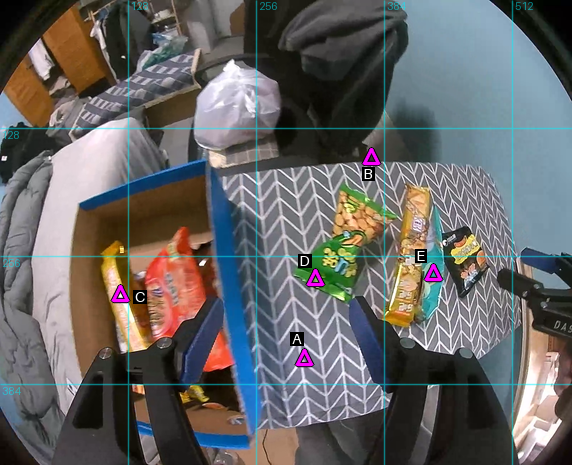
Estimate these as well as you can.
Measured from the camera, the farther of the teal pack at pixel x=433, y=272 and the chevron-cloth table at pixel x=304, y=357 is the chevron-cloth table.
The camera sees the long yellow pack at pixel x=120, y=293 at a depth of 20 cm.
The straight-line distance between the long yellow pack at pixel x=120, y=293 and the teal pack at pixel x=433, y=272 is 36 cm.
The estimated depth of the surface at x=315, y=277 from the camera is 28 cm.
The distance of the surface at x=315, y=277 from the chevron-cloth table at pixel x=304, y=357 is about 11 cm.
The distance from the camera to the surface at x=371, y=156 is 96 cm.
